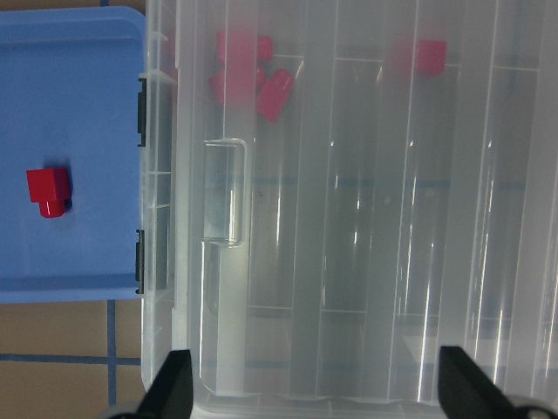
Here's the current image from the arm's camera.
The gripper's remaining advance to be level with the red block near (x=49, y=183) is 30.7 cm.
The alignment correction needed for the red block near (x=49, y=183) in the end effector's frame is 28.0 cm left and 5.4 cm up.
